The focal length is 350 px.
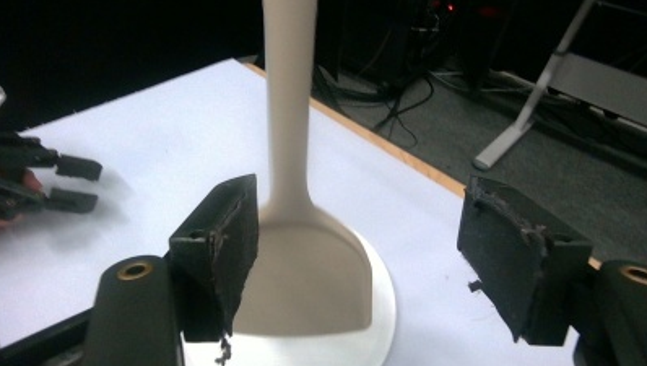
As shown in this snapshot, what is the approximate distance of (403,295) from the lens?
34.8 centimetres

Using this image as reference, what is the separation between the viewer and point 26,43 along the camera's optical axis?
111.0 centimetres

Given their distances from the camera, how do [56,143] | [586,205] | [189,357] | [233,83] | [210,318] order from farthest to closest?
[586,205] → [233,83] → [56,143] → [189,357] → [210,318]

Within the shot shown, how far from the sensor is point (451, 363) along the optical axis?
12.03 inches

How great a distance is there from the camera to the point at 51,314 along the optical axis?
1.023ft

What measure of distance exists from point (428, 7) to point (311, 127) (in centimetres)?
156.6

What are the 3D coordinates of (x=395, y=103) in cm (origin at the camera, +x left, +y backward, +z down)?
(-34.8, -170.1, -38.3)

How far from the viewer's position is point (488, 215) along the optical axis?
3.36 inches

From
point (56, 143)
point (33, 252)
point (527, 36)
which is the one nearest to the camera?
point (33, 252)

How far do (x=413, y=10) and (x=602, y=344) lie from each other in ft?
5.514

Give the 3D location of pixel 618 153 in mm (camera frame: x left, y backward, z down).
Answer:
(-1290, -1528, -128)

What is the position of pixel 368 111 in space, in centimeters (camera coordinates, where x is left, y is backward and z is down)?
(-20.7, -163.7, -33.0)

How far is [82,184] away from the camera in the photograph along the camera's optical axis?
0.419 m

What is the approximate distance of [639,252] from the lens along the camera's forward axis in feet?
3.795

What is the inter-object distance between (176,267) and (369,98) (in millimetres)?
1702

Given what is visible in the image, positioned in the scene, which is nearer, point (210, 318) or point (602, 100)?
point (210, 318)

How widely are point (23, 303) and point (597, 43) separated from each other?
1.781 meters

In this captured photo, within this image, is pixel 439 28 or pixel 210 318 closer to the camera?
pixel 210 318

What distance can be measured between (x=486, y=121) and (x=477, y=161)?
1.165ft

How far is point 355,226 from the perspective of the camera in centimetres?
40.4

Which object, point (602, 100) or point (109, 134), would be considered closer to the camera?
point (109, 134)

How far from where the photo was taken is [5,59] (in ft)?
3.581

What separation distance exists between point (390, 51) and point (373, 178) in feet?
4.472
